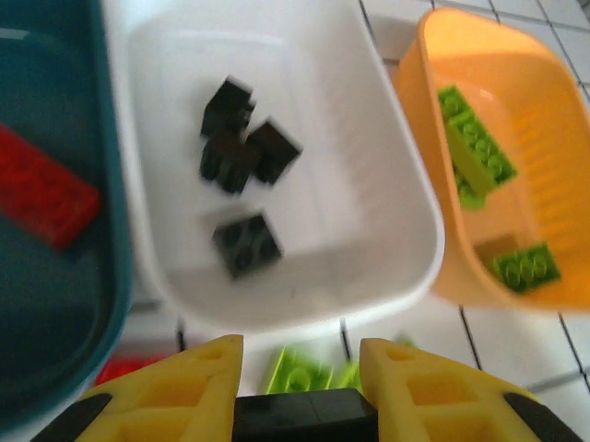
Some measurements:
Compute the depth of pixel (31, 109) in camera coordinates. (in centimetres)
21.8

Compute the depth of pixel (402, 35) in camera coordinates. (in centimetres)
36.9

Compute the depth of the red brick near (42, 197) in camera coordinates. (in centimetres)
18.5

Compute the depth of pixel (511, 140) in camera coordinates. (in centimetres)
35.4

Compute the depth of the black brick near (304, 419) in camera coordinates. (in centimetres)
7.5

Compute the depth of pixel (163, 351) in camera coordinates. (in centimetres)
19.7

